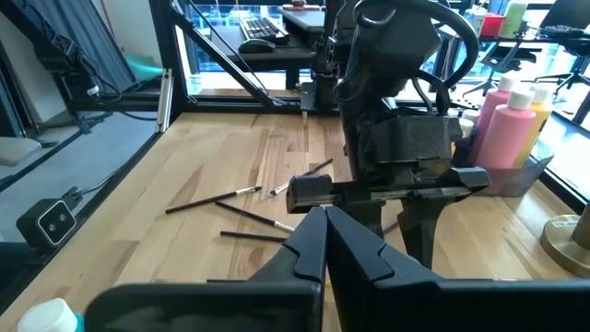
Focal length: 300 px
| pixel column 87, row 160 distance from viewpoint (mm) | 2054 |
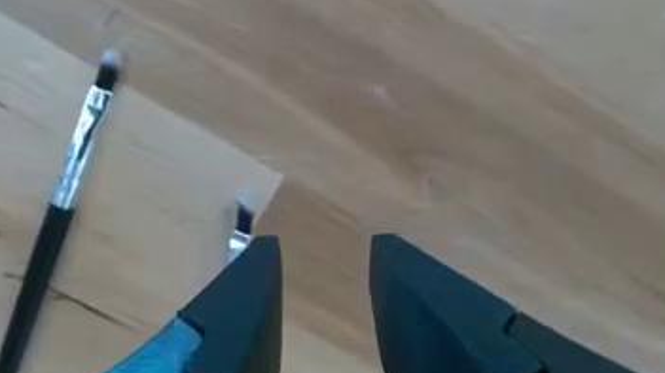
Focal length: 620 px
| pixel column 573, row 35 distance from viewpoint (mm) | 137 |
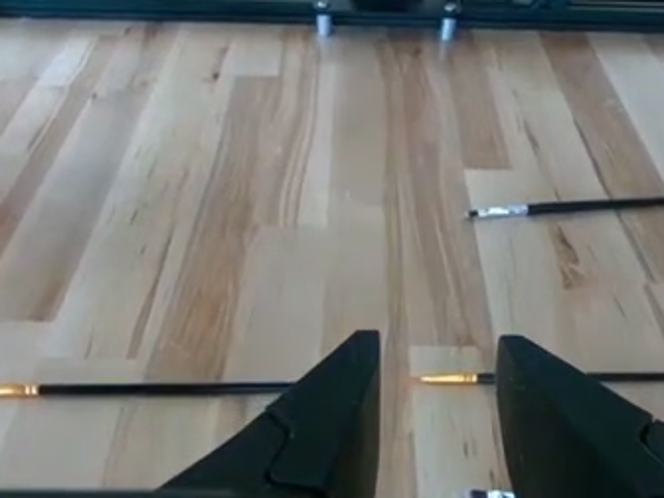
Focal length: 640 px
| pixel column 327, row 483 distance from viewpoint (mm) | 60 |
